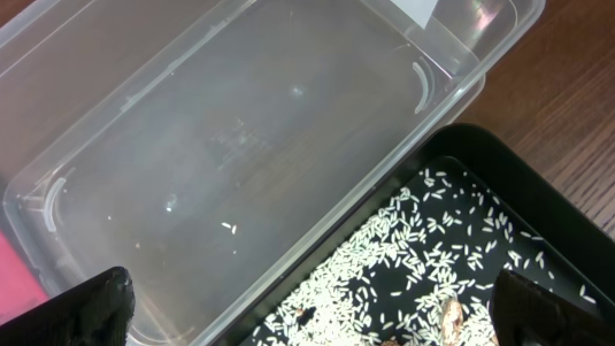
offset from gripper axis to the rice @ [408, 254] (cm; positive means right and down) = [+6.1, +8.9]
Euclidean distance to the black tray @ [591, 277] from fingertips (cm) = 21.6
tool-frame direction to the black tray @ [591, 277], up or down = down
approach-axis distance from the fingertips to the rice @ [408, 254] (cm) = 11.7
